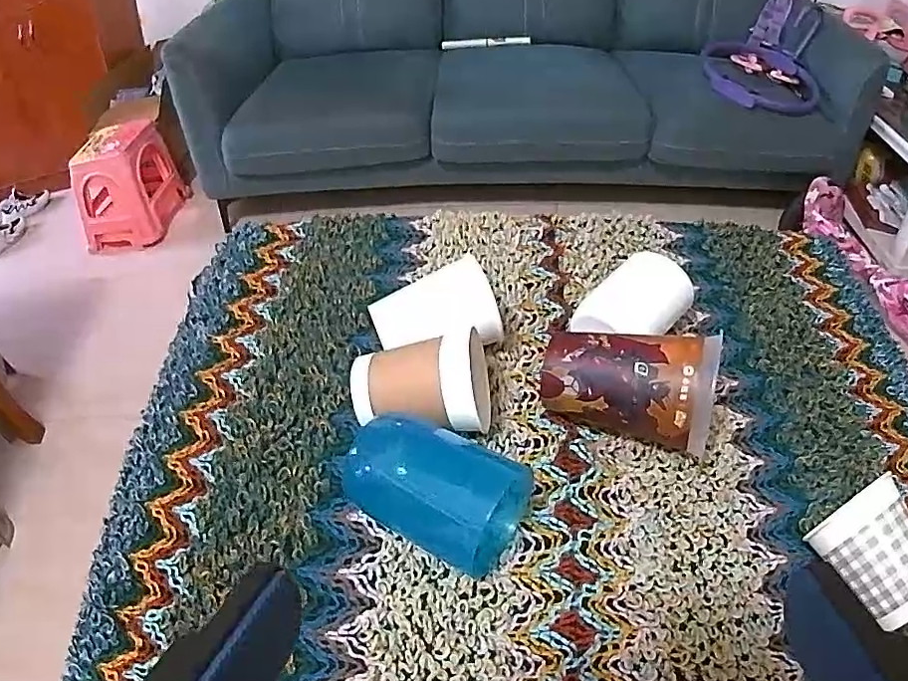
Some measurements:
1. If you widened the canvas to add room next to the brown cup seen at (636, 385) on the side away from the blue cup seen at (432, 485), which edge would you extend, right or left?
right
2. Suppose someone rolled the blue cup seen at (432, 485) directly at the brown cup seen at (636, 385). Would it head toward the right or left of the photo?
right
